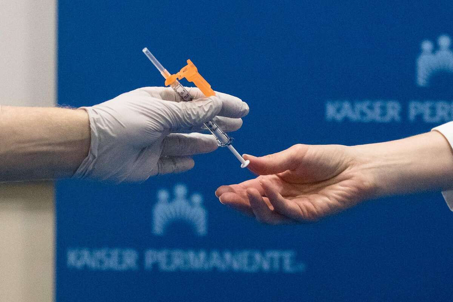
[request] Estimate which is larger: the syringe at (187,97) or the syringe barrel at (208,124).
[reply] syringe
[request] Teleop here, how wide is the syringe barrel at (208,124) so I can set the jaws, in metres?
[reply] 0.008
[request] Between the syringe barrel at (208,124) and the white latex glove at (153,133), what's the distance, in metres?
[reply] 0.060
[request] Now find how far the orange safety clip at (191,77) is from the syringe at (187,97). [metres]
[reply] 0.049
[request] The length of the orange safety clip at (191,77) is what, in metres?
[reply] 0.046
[request] What width must the gripper clear to close on the white latex glove at (153,133), in metres?
[reply] 0.087
[request] Determine the physical width of the orange safety clip at (191,77). [metres]
[reply] 0.015
